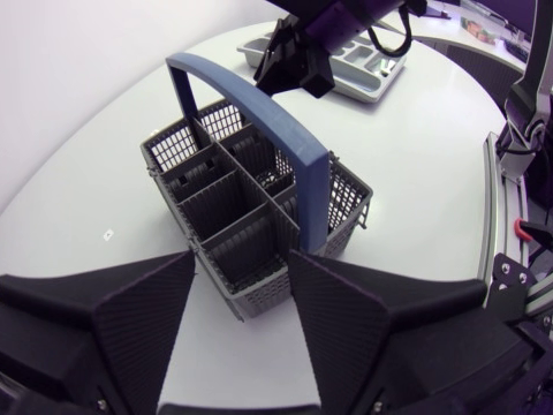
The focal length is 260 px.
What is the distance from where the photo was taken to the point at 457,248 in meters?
0.30

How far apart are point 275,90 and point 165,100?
0.40 m

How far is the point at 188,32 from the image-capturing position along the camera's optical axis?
70.0 cm

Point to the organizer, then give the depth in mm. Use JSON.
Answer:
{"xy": [371, 65], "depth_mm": 531}

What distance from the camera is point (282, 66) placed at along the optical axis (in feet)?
0.72

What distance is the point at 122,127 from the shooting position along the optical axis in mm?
493

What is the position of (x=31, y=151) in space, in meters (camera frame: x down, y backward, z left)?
(-0.129, -0.424, 0.602)

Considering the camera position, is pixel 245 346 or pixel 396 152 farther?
pixel 396 152

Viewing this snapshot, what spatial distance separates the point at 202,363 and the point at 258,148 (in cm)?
26.8

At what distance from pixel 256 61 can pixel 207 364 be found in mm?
611

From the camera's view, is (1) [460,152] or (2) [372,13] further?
(1) [460,152]

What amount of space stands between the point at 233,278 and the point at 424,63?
0.75 meters

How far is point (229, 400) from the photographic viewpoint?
0.731ft

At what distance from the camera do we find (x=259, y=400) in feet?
0.73

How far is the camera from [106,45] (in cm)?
48.4

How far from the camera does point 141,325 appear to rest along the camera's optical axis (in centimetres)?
5.9

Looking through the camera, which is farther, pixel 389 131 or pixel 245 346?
pixel 389 131

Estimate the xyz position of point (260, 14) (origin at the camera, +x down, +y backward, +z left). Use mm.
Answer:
(-886, -968, 41)

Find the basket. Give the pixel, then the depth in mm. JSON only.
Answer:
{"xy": [229, 190], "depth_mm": 286}
